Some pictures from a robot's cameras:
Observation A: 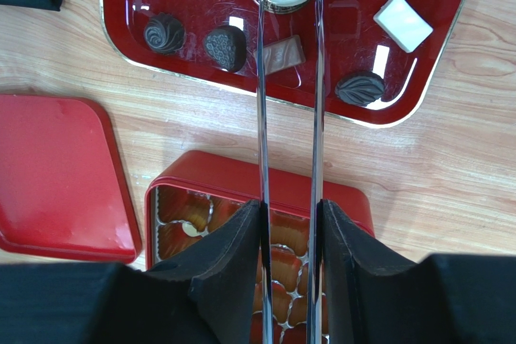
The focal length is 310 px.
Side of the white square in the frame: right.
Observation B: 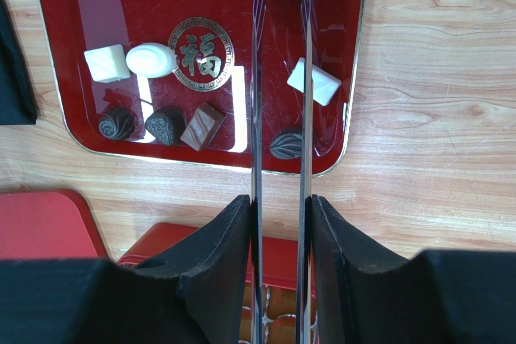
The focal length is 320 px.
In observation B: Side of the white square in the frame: left.
